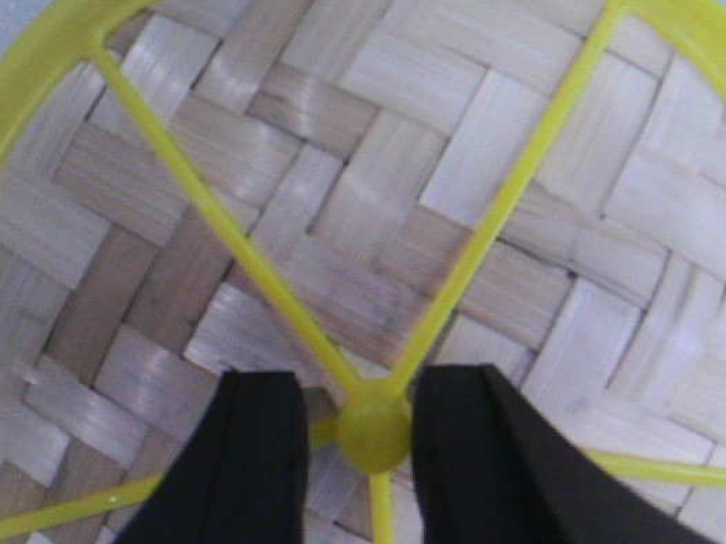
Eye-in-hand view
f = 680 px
Distance of the surface at [521, 257] from the lens? A rough figure will do.
=> 137 mm
How far away from the viewer does the surface at [191, 76] sit? A rough figure will do.
=> 140 mm
Who's farther from the camera here, the surface at [574, 32] or the surface at [623, 515]?
=> the surface at [574, 32]
